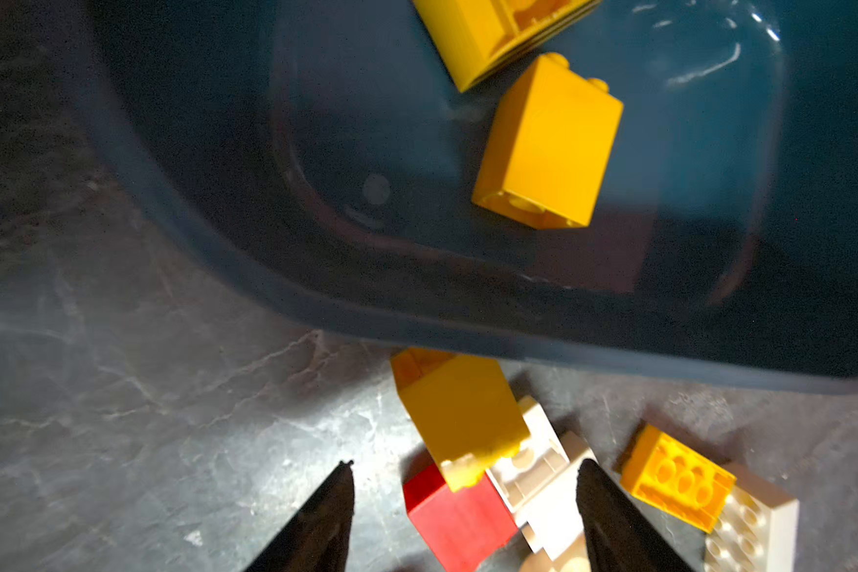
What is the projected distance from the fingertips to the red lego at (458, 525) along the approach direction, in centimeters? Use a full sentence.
The forward distance from the fingertips along the tool axis to the red lego at (458, 525) is 1.5 centimeters.
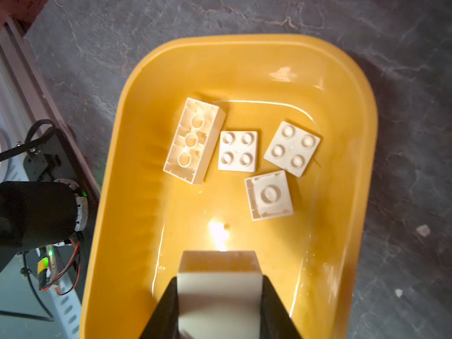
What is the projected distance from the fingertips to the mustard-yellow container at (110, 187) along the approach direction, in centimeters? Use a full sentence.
The forward distance from the fingertips along the tool axis to the mustard-yellow container at (110, 187) is 7.6 centimeters.
